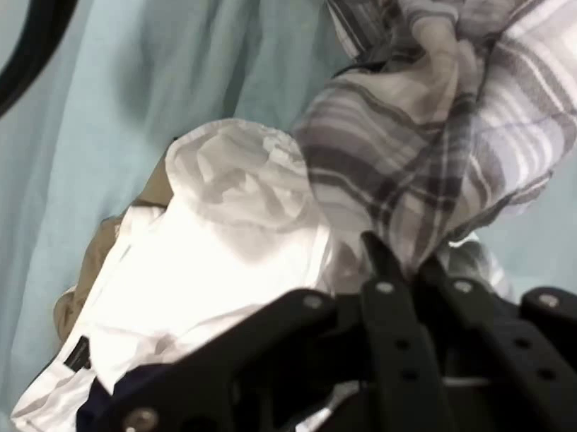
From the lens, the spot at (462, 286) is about 0.131 meters away.
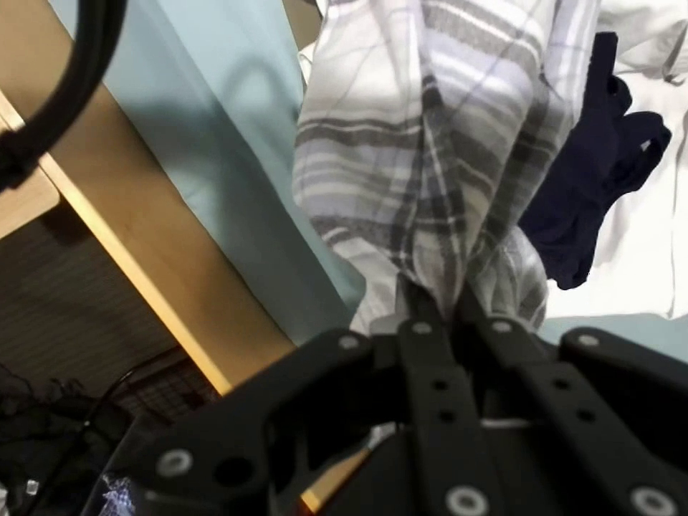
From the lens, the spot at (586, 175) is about 0.466 meters away.
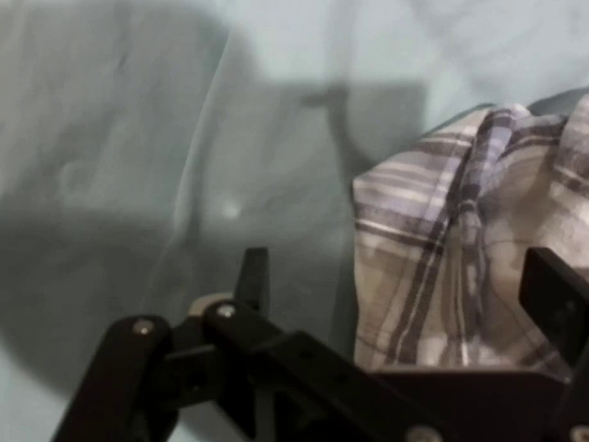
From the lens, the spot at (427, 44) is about 0.247 meters away.
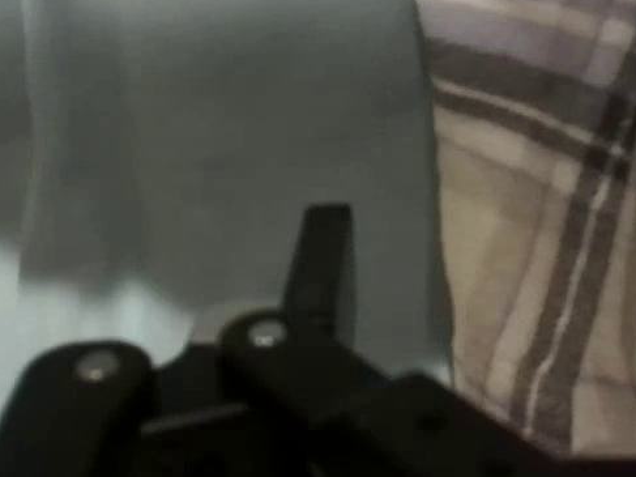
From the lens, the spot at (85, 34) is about 0.227 meters away.
